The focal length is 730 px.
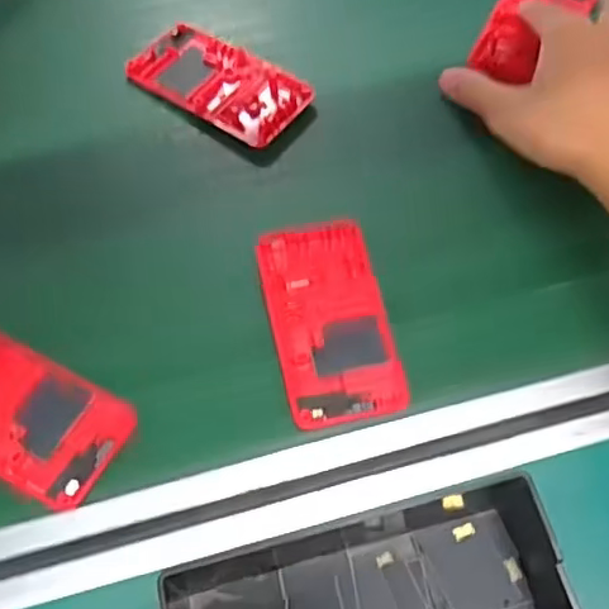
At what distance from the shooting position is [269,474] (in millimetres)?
371

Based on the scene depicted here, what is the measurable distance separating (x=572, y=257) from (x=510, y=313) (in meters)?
0.050

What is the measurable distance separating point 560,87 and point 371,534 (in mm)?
263

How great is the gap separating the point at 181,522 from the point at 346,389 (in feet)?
0.350

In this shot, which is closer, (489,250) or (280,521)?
(280,521)

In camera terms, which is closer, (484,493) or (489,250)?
(484,493)

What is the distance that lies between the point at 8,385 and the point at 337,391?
0.173 meters

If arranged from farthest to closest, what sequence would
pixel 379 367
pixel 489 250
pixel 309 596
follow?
pixel 489 250
pixel 379 367
pixel 309 596

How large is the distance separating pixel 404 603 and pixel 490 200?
0.256 m

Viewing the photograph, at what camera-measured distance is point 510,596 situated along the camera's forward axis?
320 millimetres

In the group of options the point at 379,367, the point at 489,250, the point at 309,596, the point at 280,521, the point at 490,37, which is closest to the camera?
the point at 309,596

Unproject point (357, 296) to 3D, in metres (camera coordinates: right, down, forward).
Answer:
(0.030, -0.004, 0.407)

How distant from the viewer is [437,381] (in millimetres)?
469

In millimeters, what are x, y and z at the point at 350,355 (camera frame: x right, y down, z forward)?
(24, 27, 391)

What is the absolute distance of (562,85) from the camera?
1.340 feet

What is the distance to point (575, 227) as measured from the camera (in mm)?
445

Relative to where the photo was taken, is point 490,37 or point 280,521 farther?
point 490,37

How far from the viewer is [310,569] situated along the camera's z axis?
329 millimetres

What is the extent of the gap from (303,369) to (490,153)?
196 millimetres

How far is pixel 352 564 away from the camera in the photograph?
33.0 centimetres

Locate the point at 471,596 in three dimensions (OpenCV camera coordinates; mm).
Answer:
(75, 131, 321)

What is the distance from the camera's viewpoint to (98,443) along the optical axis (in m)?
0.376

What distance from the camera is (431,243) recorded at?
472 millimetres
